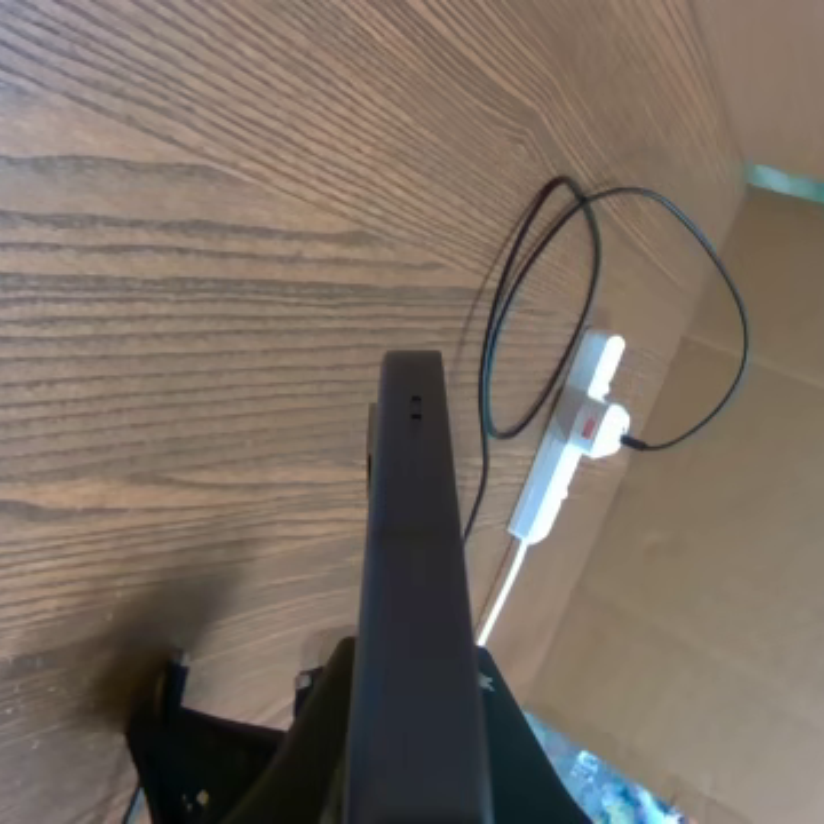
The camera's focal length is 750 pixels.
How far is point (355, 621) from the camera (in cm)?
50.8
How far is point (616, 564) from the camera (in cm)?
105.8
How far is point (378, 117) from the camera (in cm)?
32.4
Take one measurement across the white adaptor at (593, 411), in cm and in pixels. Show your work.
Real size ~ 20.2 cm
Opposite edges: (546, 534), (621, 340)
Size in the image = sqrt((621 - 546)**2 + (534 - 340)**2) = 208 px
